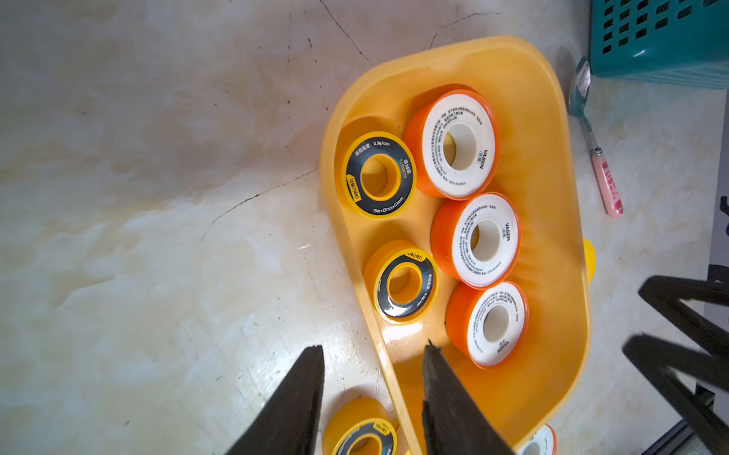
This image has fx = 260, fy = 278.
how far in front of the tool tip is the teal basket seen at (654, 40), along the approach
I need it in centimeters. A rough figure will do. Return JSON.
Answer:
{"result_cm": 19}
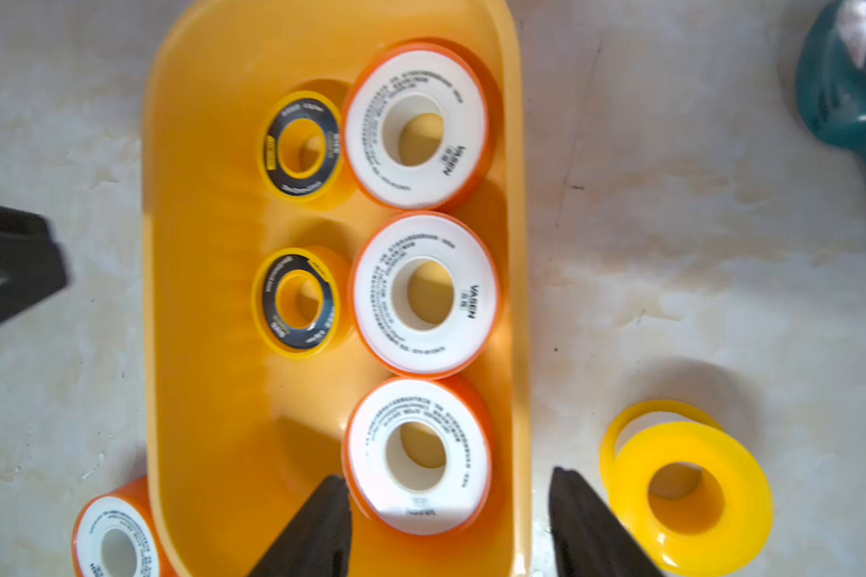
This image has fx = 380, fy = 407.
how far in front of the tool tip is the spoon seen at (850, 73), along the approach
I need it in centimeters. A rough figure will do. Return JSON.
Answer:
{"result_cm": 10}
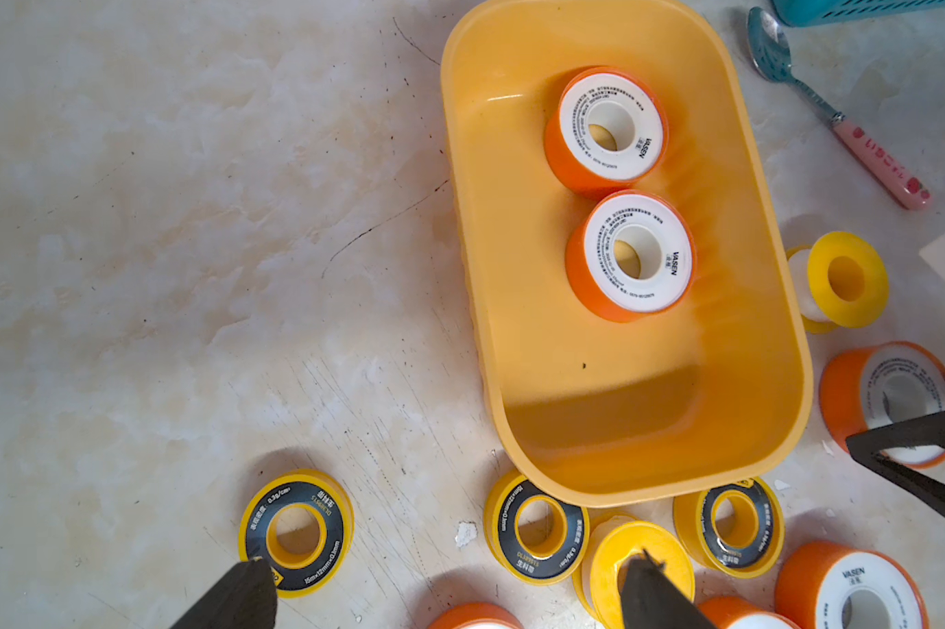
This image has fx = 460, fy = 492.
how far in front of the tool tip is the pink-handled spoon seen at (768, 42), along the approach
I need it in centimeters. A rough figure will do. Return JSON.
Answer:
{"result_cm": 31}
